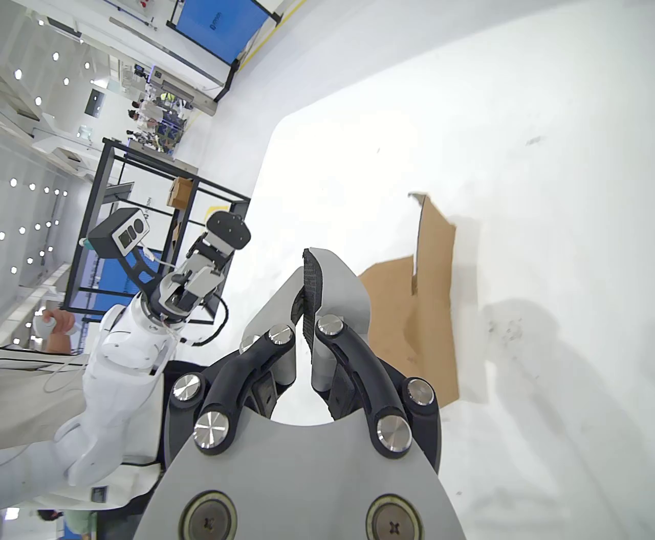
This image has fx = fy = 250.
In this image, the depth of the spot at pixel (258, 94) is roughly 245.9cm.
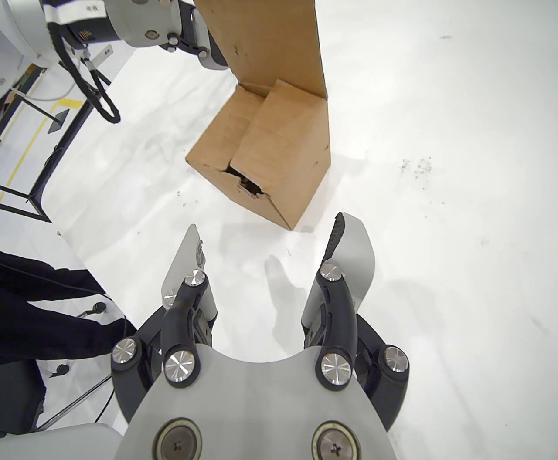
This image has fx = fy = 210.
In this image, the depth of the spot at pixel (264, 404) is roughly 5.1cm.
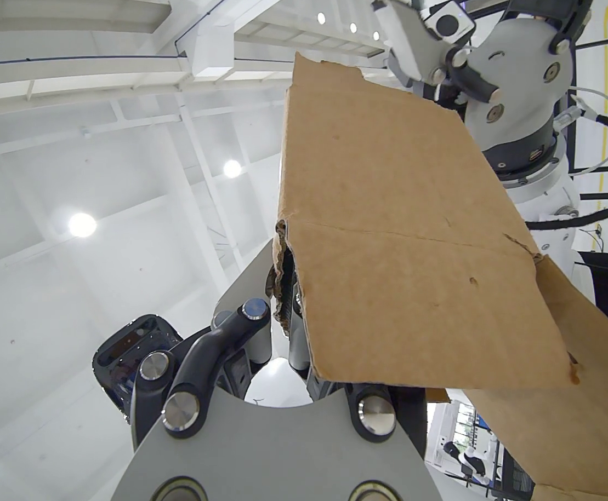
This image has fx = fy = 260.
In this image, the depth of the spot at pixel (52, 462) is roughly 255.7cm.
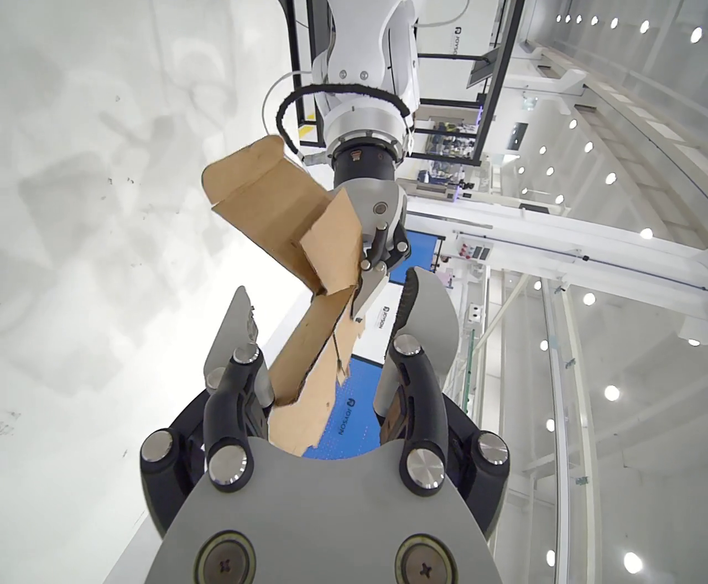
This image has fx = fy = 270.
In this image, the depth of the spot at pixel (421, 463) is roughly 5.8cm.
